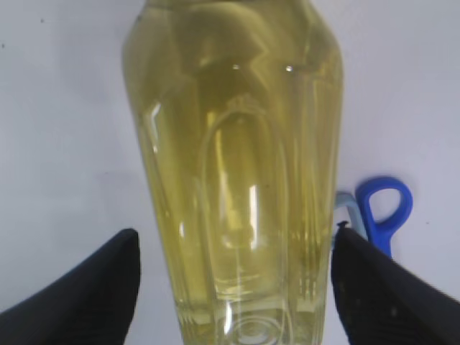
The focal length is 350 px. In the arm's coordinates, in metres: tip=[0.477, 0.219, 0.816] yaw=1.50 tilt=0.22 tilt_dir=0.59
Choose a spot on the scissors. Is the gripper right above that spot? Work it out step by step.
Scissors: at (379, 233)
Spot straight below the gripper: (221, 172)
Gap right in the image ≈ 0.083 m
Gap up in the image ≈ -0.039 m
Image right, in the arm's axes = (cos(yaw), sin(yaw)) = (cos(1.50), sin(1.50)) = (0.071, 0.997)
Image up, in the arm's axes = (-sin(yaw), cos(yaw)) = (-0.997, 0.071)
Move = gap right × image right + gap up × image up = 0.083 × (0.071, 0.997) + (-0.039) × (-0.997, 0.071) = (0.045, 0.080) m
Goal = tip + move = (0.477, 0.219) + (0.045, 0.080) = (0.522, 0.299) m
Length of the move = √(0.045² + 0.080²) = 0.092 m
Lined up (within 0.02 m)? 0.092 ≥ 0.02, so no
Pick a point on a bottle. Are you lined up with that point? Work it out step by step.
Bottle: at (233, 82)
Spot straight below the gripper: (221, 172)
Gap right in the image ≈ 0.005 m
Gap up in the image ≈ 0.046 m
Image right, in the arm's axes = (cos(yaw), sin(yaw)) = (cos(1.50), sin(1.50)) = (0.071, 0.997)
Image up, in the arm's axes = (-sin(yaw), cos(yaw)) = (-0.997, 0.071)
Move = gap right × image right + gap up × image up = 0.005 × (0.071, 0.997) + 0.046 × (-0.997, 0.071) = (-0.046, 0.008) m
Goal = tip + move = (0.477, 0.219) + (-0.046, 0.008) = (0.431, 0.227) m
Length of the move = √((-0.046)² + 0.008²) = 0.047 m
Lined up (within 0.02 m)? 0.047 ≥ 0.02, so no
